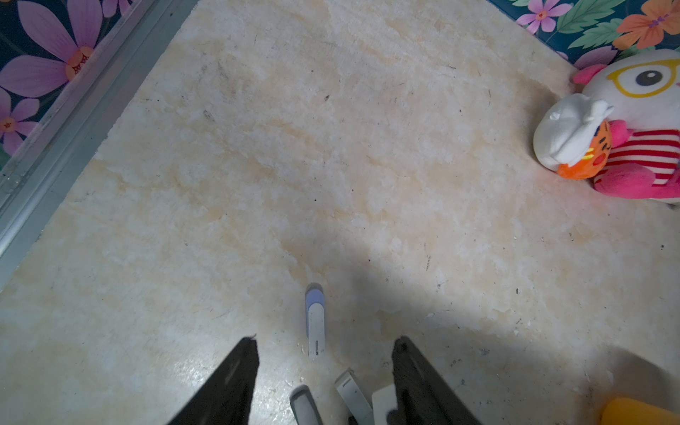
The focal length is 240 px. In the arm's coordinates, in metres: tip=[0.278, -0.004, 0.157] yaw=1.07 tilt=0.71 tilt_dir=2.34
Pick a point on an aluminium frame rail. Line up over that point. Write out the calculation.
Aluminium frame rail: pixel (55, 129)
Going straight down, the gripper lands at: (294, 298)
Gap right in the image ≈ -0.233 m
Gap up in the image ≈ 0.153 m
Image right, in the arm's axes = (cos(yaw), sin(yaw)) = (cos(1.07), sin(1.07)) = (0.480, 0.877)
Image up, in the arm's axes = (-sin(yaw), cos(yaw)) = (-0.877, 0.480)
Move = gap right * image right + gap up * image up = -0.233 * (0.480, 0.877) + 0.153 * (-0.877, 0.480) = (-0.246, -0.131) m
Goal = tip + move = (0.278, -0.004) + (-0.246, -0.131) = (0.032, -0.135) m
Length of the move = sqrt((-0.246)^2 + (-0.131)^2) = 0.279 m
Already lined up (within 0.02 m)? 0.279 >= 0.02, so no
